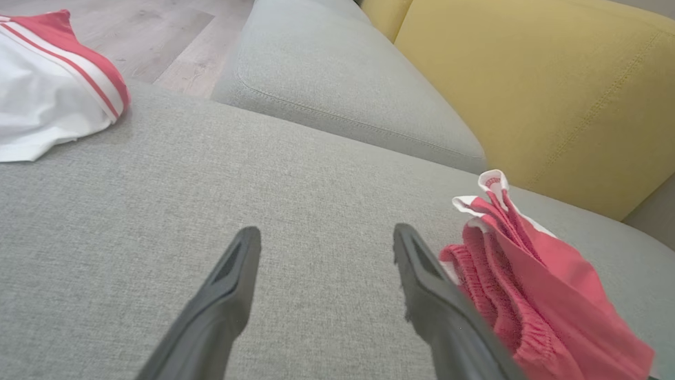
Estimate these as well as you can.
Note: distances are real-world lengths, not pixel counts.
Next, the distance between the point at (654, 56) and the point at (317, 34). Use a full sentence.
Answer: The distance separating the point at (654, 56) and the point at (317, 34) is roughly 68.4 centimetres.
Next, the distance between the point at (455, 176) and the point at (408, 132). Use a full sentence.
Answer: The distance separating the point at (455, 176) and the point at (408, 132) is roughly 21.8 centimetres.
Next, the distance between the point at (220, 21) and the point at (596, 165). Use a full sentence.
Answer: The distance separating the point at (220, 21) and the point at (596, 165) is roughly 210.6 centimetres.
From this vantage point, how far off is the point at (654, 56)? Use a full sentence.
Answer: In this image, the depth of the point at (654, 56) is roughly 55.5 centimetres.
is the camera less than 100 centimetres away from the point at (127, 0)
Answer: no
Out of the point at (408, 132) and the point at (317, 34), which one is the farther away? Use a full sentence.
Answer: As for the point at (408, 132) and the point at (317, 34), the farther away is the point at (317, 34).
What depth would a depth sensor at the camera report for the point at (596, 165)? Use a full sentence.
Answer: The point at (596, 165) is at a depth of 64.6 centimetres.
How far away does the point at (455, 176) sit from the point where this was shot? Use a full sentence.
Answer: The z-distance from the camera to the point at (455, 176) is 44.2 centimetres.
